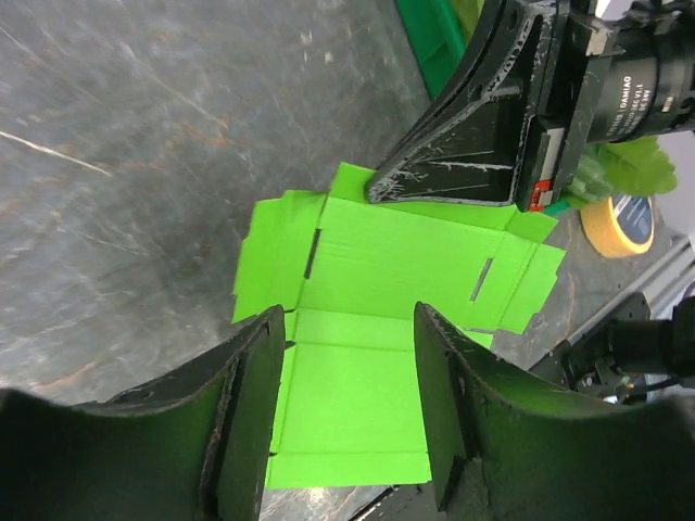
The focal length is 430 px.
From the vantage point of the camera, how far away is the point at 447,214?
0.264m

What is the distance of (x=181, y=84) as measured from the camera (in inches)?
11.96

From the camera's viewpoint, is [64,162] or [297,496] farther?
[297,496]

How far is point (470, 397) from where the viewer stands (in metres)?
0.079

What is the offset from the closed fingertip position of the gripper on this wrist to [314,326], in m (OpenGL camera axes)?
(-0.023, -0.022, -0.127)

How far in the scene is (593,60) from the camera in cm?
17.0

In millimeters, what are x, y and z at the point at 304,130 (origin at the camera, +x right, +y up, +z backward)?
(-41, 108, -350)

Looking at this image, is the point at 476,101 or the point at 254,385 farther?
the point at 476,101

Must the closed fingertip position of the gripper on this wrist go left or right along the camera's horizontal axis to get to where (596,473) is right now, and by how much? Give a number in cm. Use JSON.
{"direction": "right", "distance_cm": 2.8}

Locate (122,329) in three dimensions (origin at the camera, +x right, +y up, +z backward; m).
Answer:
(-0.143, -0.042, -0.260)

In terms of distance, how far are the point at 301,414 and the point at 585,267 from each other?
0.412 metres

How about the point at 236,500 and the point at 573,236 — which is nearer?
the point at 236,500

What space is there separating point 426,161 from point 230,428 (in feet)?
0.589

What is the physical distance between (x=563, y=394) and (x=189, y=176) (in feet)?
0.922

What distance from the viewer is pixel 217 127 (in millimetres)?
312

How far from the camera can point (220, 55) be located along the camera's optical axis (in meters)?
0.323

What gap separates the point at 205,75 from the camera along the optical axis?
1.030 ft

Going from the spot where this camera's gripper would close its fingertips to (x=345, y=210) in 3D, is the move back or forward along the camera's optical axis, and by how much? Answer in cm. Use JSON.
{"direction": "forward", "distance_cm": 9.7}

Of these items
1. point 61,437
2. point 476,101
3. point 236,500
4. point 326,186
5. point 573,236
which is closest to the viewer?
point 61,437

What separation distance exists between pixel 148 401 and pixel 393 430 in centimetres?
26.9

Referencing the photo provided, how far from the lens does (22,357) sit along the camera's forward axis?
0.767ft

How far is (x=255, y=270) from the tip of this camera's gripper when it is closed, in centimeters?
10.3

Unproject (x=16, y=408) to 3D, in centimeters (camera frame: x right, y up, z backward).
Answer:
(-2.8, -1.2, -3.5)

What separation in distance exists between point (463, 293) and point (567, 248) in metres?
0.289

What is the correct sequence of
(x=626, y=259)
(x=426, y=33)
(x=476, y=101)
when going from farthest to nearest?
(x=626, y=259) > (x=426, y=33) > (x=476, y=101)

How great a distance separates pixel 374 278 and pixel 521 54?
146 millimetres

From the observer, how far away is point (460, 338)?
112 mm
